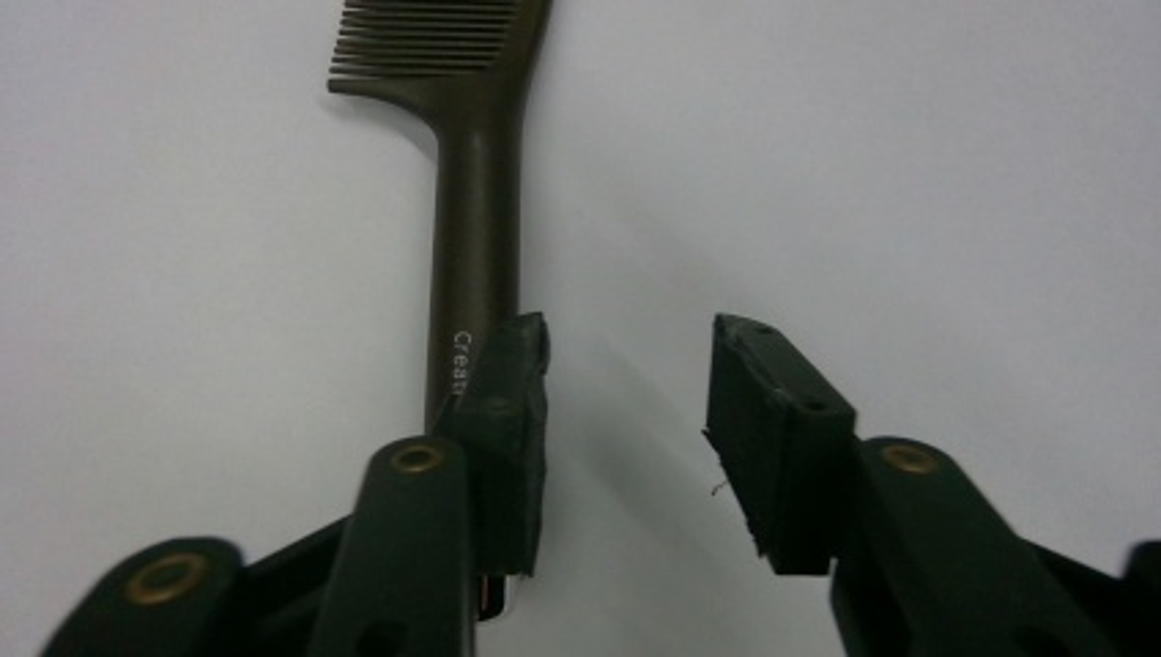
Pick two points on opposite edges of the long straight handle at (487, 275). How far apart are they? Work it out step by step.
Actual span: about 1.8 cm
Opposite edges: (434, 273), (519, 277)
Apparent span = sqrt((519 - 434)^2 + (277 - 273)^2) = 85 px
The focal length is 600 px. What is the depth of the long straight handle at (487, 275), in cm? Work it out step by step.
Distance = focal length * actual span / apparent span = 600 * 1.8 / 85 = 12.7 cm
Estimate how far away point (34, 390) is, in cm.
12.0
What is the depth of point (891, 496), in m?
0.063
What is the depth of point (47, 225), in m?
0.126
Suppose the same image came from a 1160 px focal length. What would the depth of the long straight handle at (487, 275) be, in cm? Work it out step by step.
Distance = focal length * actual span / apparent span = 1160 * 1.8 / 85 = 24.6 cm
